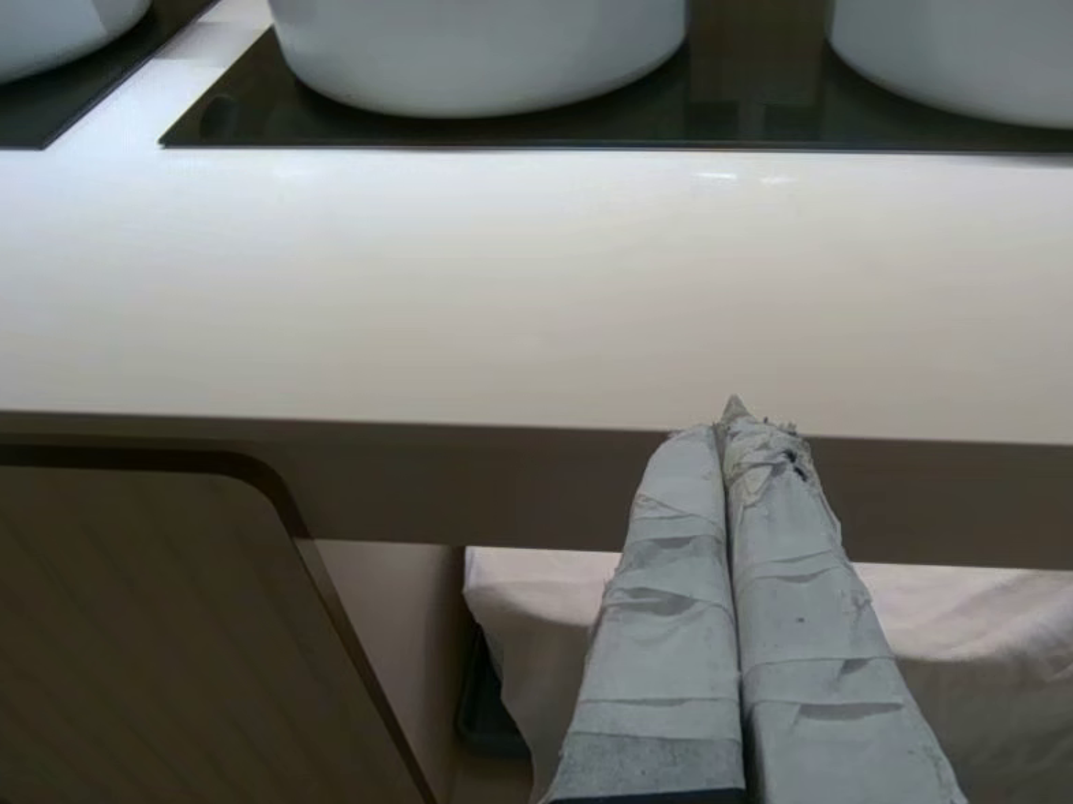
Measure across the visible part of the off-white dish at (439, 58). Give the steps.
True size ≈ 27.7 cm
Opposite edges: (285, 58), (668, 58)
Size in pixels = 668 − 285 = 383 px
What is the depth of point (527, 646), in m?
0.692
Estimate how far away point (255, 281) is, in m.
0.478
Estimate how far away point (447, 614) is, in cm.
73.9
